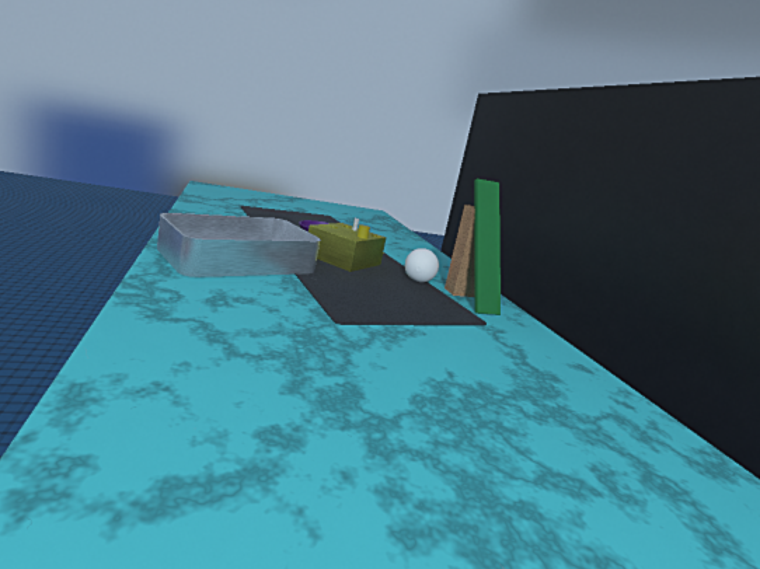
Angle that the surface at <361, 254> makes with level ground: 89 degrees
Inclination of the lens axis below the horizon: 17 degrees
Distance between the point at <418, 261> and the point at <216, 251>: 325 mm
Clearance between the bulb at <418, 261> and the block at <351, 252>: 58 mm
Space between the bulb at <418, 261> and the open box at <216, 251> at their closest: 154 mm
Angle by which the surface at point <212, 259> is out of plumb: 0 degrees
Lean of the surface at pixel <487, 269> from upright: 27 degrees
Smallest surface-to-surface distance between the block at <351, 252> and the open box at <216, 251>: 30 mm
